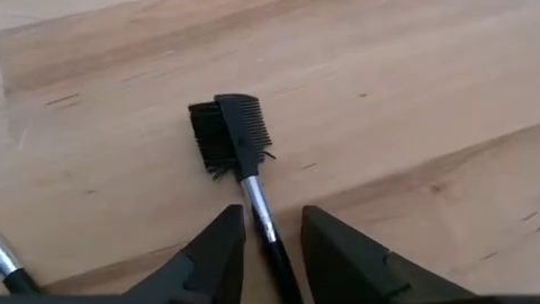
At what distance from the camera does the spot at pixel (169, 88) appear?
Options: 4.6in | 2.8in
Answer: 4.6in
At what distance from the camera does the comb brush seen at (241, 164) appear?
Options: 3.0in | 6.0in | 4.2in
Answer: 4.2in
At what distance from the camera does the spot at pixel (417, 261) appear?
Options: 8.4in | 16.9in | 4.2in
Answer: 4.2in
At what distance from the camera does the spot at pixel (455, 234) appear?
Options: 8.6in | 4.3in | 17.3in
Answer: 4.3in
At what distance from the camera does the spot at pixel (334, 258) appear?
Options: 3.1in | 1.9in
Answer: 3.1in
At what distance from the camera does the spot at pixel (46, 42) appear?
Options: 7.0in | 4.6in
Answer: 4.6in
